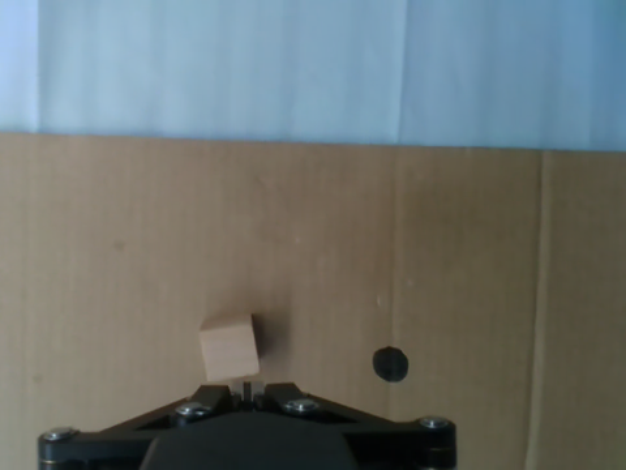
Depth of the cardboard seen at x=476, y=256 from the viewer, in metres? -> 0.356 m
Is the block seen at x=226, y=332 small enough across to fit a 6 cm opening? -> yes
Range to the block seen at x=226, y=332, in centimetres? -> 34.3 cm
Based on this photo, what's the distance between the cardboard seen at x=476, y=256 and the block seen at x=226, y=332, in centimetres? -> 15.7 cm
